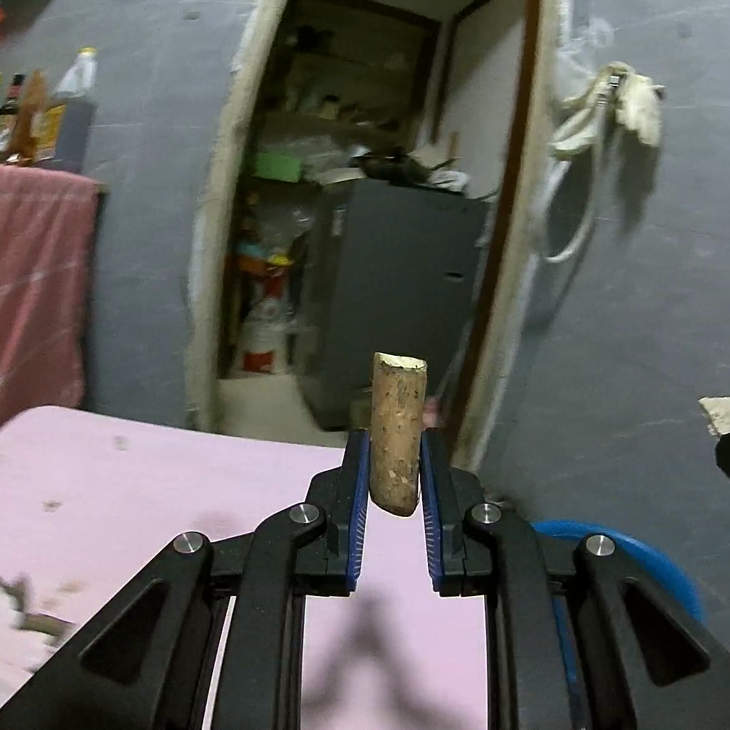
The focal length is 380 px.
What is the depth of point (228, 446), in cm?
32.7
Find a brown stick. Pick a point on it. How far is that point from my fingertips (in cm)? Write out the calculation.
Where the fingertips would meet: pixel (390, 442), depth ≈ 13.1 cm
Brown stick: pixel (400, 377), depth ≈ 12.1 cm
Ahead = object depth − fingertip depth = 12.1 − 13.1 = -1.0 cm
Right of the fingertips ≈ 0.3 cm
Down from the fingertips ≈ -2.4 cm
Distance = √(ahead² + right² + down²) = √((-1.0)² + 0.3² + (-2.4)²) = 2.6 cm
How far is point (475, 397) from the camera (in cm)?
100.5
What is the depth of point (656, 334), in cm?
62.9
